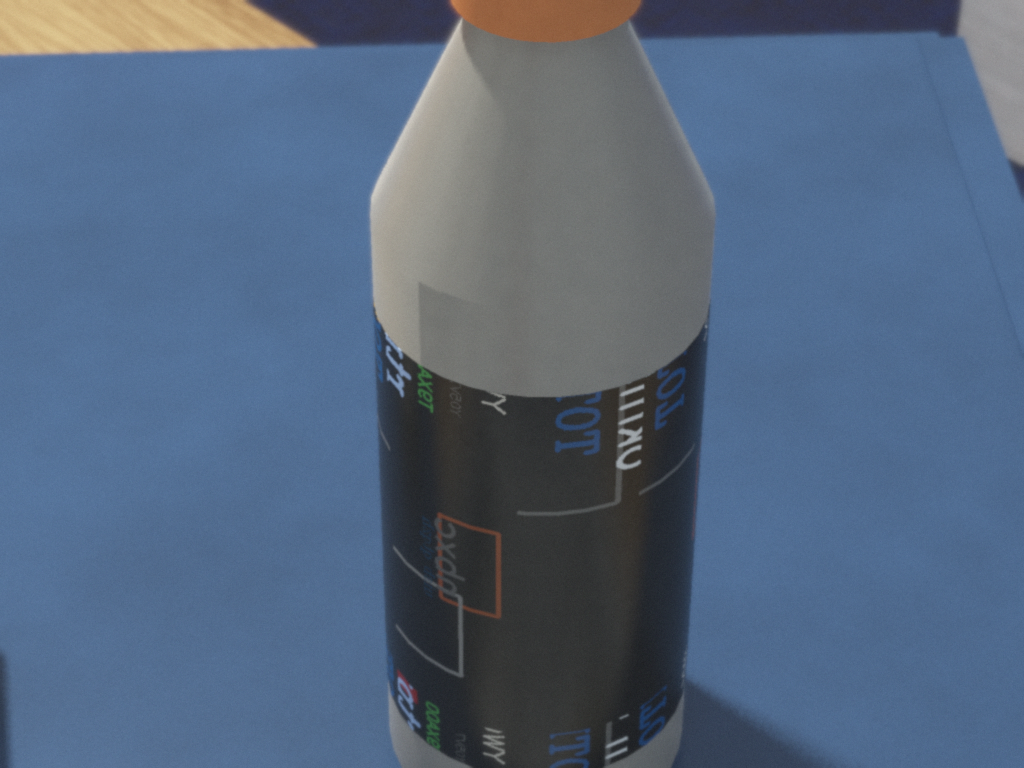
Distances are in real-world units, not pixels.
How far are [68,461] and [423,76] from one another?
173 mm

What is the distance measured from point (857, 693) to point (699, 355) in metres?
0.108

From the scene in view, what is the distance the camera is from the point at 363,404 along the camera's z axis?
572 millimetres

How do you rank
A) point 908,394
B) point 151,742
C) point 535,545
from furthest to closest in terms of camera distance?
point 908,394, point 151,742, point 535,545

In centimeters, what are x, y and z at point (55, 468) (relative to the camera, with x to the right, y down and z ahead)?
(-9.9, 1.8, 55.5)

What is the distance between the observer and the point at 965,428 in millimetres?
566

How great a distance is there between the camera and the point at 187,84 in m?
0.675

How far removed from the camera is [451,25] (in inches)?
108.97

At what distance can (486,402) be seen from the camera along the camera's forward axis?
1.350 feet

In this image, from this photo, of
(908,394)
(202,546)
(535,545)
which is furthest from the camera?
(908,394)

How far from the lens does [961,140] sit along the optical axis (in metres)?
0.654

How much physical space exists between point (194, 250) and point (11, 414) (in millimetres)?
71

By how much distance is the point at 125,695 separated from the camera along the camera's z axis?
502mm

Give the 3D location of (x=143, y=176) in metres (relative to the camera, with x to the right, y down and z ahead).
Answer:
(-0.093, -0.052, 0.641)

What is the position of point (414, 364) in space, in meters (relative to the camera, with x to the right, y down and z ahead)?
(-0.016, -0.003, 0.416)

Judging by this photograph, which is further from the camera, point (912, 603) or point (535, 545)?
point (912, 603)

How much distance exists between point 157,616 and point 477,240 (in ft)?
0.510

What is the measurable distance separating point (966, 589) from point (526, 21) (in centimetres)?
19.7

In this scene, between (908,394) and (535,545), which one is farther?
(908,394)

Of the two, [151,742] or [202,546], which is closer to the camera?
[151,742]

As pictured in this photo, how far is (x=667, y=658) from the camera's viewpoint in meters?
0.463

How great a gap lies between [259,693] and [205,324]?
120mm

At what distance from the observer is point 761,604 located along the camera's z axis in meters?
0.522
